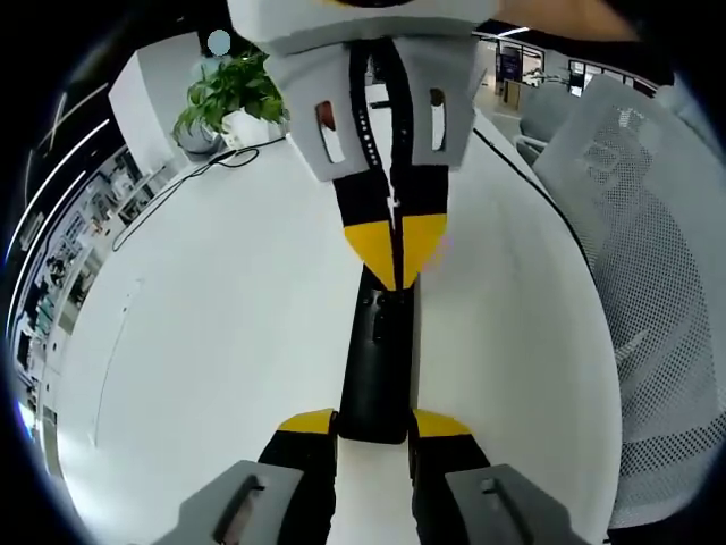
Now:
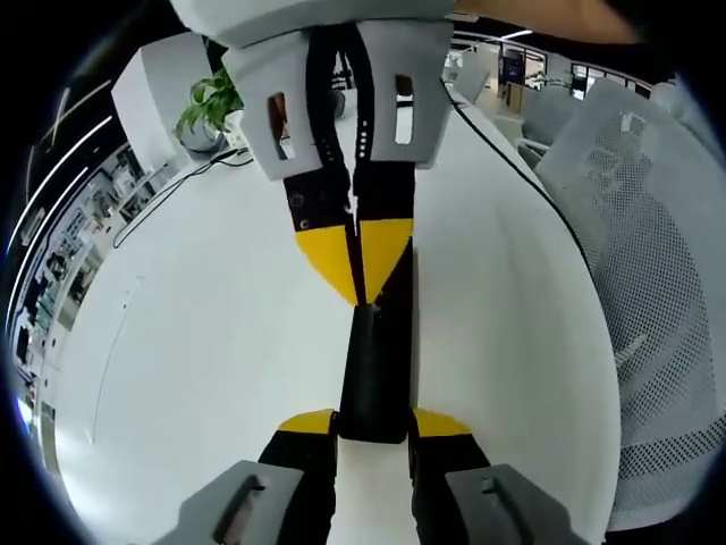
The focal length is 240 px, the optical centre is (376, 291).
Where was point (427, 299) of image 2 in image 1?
[426, 299]
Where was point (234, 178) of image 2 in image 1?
[232, 179]
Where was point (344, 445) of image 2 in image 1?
[344, 445]
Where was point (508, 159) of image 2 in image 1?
[508, 159]
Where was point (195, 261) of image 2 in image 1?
[195, 263]
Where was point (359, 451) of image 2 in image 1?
[358, 451]
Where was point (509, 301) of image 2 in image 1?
[509, 300]
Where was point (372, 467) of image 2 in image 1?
[372, 467]
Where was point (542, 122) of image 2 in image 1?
[540, 118]
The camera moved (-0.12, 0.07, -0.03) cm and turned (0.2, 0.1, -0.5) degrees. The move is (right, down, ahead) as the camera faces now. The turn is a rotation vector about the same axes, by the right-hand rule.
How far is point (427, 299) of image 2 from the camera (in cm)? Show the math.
In image 1: (426, 299)
Lens distortion: small
With the camera's turn undone = (426, 299) rotated by (-0.2, -0.1, 0.5) degrees = (425, 300)
Shift in x = 425 - 427 = -2 px, too small to triangulate
Depth ≈ 17.1 cm
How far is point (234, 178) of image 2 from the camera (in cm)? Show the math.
In image 1: (232, 179)
Lens distortion: too large to triangulate
Depth ≈ 37.7 cm
